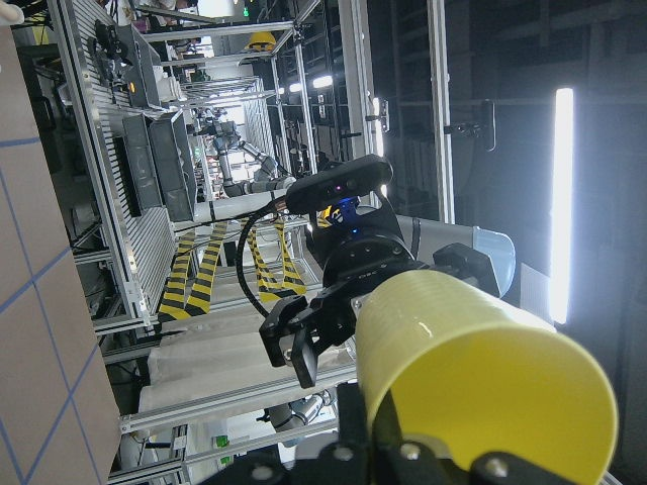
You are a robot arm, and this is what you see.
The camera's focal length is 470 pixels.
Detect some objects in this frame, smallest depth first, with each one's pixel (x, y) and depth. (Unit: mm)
1. gray plastic bin: [141, 160], 1760 mm
2. gray plastic bin: [168, 134], 1791 mm

